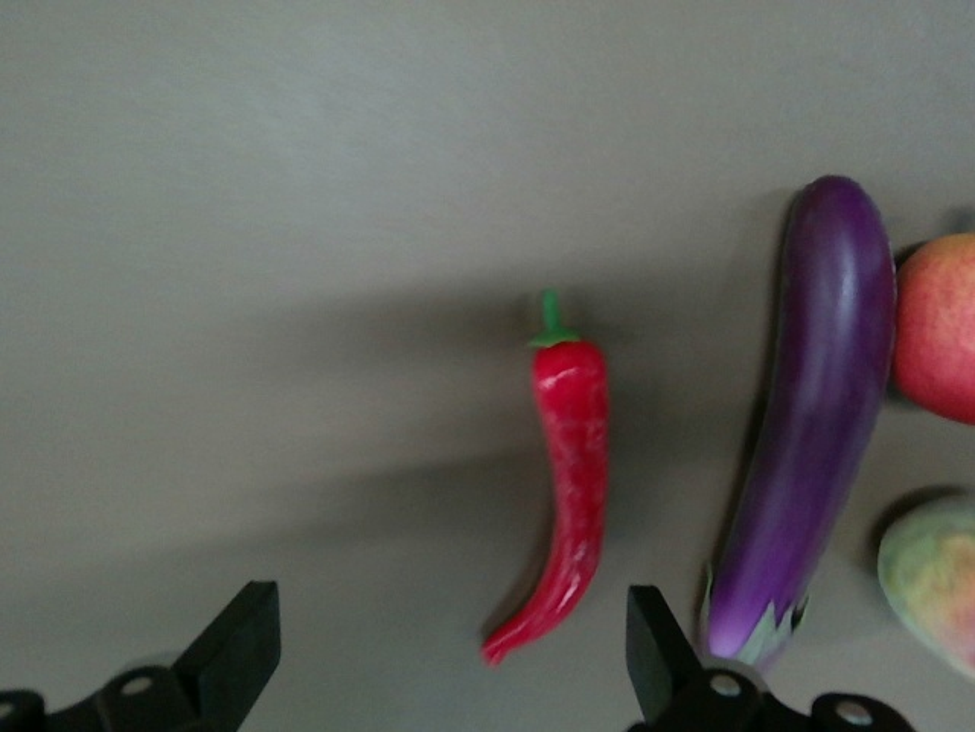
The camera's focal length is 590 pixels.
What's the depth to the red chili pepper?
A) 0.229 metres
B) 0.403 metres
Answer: A)
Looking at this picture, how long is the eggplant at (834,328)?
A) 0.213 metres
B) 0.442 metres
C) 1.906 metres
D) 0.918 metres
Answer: A)
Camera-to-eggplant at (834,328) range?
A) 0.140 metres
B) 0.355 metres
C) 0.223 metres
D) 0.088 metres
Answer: C)
